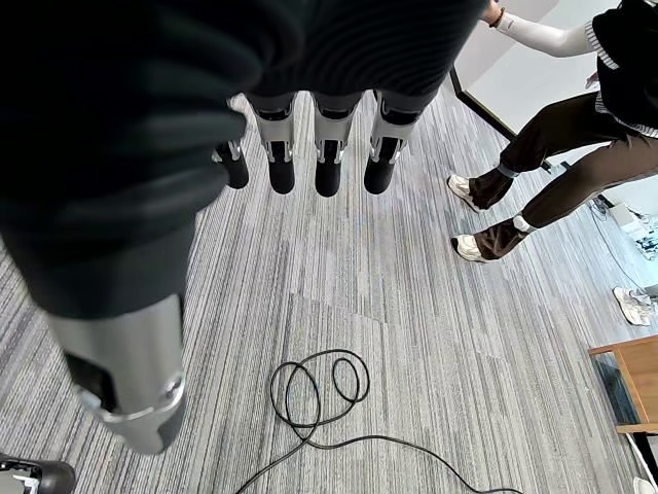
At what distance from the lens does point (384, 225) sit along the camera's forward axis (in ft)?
3.700

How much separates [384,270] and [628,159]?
0.991 metres

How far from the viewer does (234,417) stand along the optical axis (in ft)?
2.038

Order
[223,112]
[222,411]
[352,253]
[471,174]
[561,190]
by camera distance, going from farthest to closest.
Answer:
[471,174] → [561,190] → [352,253] → [222,411] → [223,112]

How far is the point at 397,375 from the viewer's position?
2.862 ft

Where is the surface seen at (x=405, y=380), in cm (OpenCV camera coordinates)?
(25.0, 32.0, 87.9)

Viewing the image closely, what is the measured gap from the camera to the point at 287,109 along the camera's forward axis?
128mm

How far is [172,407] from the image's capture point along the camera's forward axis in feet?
0.239

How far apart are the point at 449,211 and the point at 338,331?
924 mm

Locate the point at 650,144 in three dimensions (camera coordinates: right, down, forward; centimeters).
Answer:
(117.1, -40.8, 110.7)

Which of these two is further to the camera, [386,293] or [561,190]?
[561,190]

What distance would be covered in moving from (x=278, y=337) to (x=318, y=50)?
0.711 meters

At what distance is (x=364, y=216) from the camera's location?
3.555 feet

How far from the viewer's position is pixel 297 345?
0.764 metres

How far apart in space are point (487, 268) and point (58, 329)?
5.240 feet

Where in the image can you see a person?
(563,130)

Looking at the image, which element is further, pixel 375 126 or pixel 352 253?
pixel 352 253

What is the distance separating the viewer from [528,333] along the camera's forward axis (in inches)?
54.26
